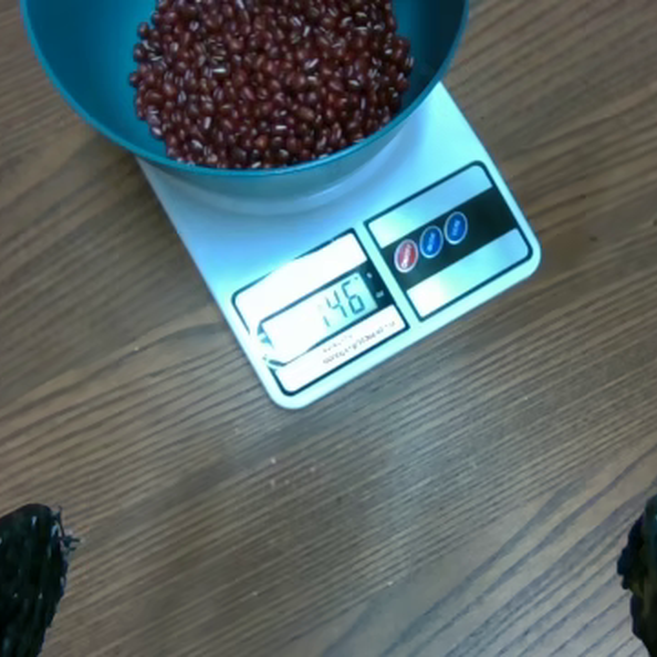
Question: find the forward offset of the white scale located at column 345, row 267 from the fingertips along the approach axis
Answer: It's 7.9 in.

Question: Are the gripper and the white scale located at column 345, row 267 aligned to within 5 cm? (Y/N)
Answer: Y.

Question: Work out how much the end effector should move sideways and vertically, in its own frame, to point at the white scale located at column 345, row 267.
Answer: Move 0.2 in left and 1.1 in down.

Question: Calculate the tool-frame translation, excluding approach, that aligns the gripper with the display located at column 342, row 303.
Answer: The gripper should go 0.2 in left and 1.7 in down.

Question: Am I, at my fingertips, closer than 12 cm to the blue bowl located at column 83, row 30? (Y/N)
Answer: N.

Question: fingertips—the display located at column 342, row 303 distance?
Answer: Estimated at 7.8 in.

